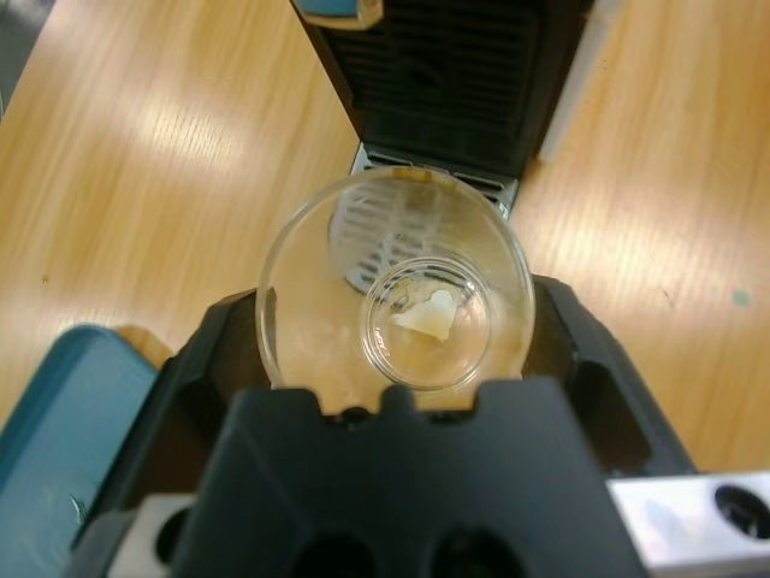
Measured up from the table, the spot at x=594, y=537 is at 149 millimeters.
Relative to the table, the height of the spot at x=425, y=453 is 144 millimeters.
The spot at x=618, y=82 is 0 millimeters above the table.
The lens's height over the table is 196 millimeters.
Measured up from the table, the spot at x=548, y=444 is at 141 millimeters.
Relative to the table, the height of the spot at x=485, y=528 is 150 millimeters.
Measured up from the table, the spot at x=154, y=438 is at 136 millimeters.
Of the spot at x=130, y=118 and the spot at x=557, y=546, the spot at x=557, y=546 is higher.
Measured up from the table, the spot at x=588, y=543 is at 150 millimeters.
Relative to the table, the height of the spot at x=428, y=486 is 148 millimeters.
